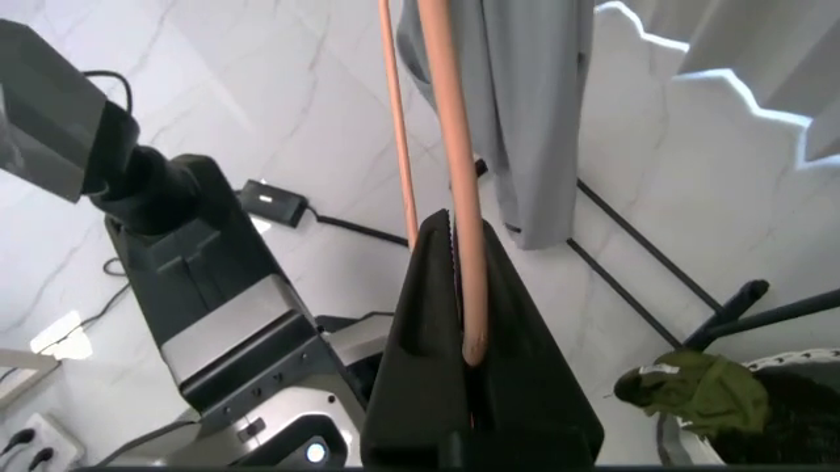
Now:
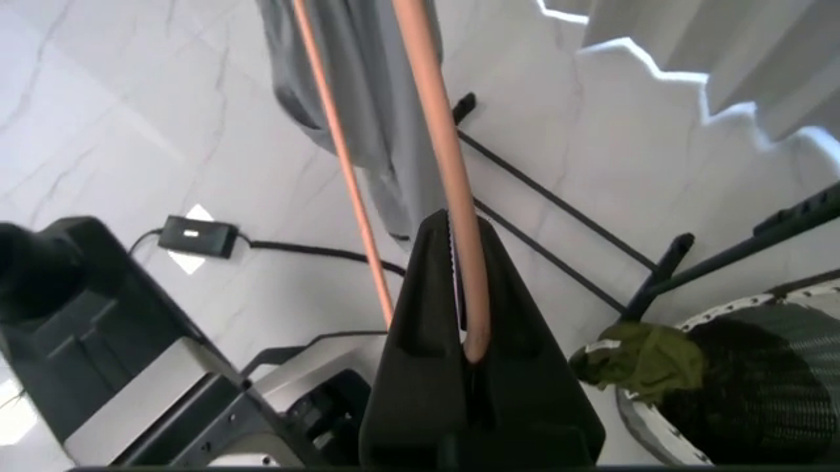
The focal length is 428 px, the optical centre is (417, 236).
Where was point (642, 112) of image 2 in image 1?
[730, 148]
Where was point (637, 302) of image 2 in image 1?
[694, 340]
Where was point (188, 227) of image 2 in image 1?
[263, 192]
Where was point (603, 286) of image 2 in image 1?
[660, 319]
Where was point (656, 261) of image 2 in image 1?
[723, 303]
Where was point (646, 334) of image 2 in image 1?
[709, 365]
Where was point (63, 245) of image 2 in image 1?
[186, 177]
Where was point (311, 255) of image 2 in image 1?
[372, 237]
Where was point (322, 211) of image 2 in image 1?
[389, 198]
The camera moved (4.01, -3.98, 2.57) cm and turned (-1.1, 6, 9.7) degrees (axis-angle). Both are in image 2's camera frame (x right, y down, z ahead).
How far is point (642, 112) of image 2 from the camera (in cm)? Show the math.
In image 1: (730, 148)
Lens distortion: small
With the camera's turn undone = (730, 148) rotated by (1.1, -6, -9.7) degrees = (649, 101)
Disparity in y = 101 - 112 = -11 px
Pixels from centre = 101 - 236 = -135 px
Depth = (focal length × move down - pixels from centre × move ahead) / disparity = (428 × (-3.98) - (-135) × 2.57) / (-11) = (-1703.44 - (-346.95)) / (-11) = -1356.49 / (-11) = 123.3 cm
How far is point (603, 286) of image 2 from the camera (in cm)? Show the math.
In image 1: (660, 319)
Lens distortion: small
With the camera's turn undone = (660, 319) rotated by (1.1, -6, -9.7) degrees = (613, 270)
Disparity in y = 270 - 286 = -16 px
Pixels from centre = 270 - 236 = 34 px
Depth = (focal length × move down - pixels from centre × move ahead) / disparity = (428 × (-3.98) - 34 × 2.57) / (-16) = (-1703.44 - 87.38) / (-16) = -1790.82 / (-16) = 111.9 cm
